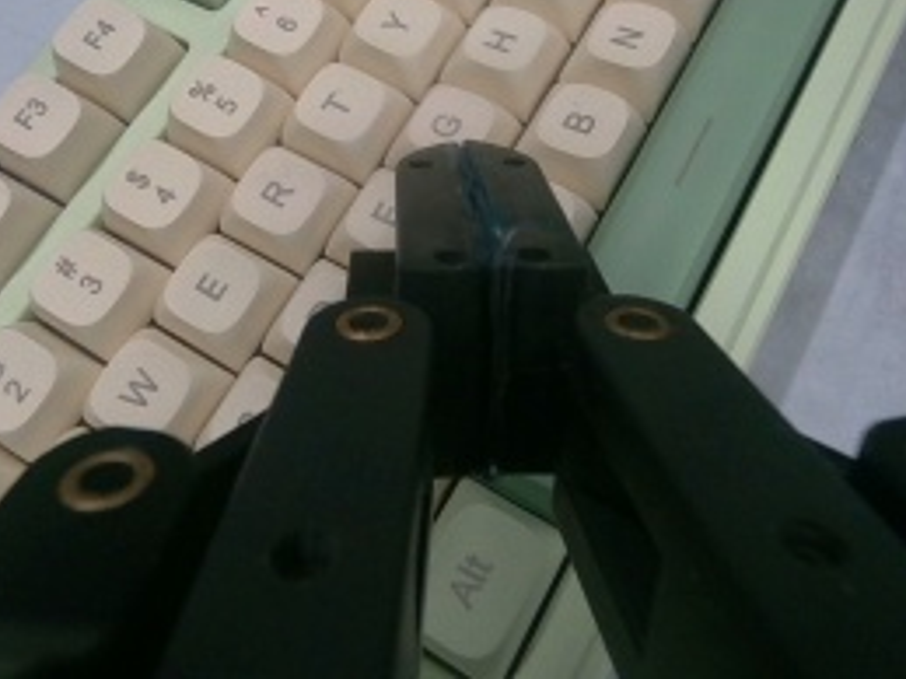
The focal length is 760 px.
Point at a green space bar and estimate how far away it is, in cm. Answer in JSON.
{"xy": [659, 232], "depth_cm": 11.5}
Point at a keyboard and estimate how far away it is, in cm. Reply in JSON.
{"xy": [613, 5], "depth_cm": 13.5}
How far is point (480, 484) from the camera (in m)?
0.103
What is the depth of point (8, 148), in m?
0.129
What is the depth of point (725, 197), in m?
0.116
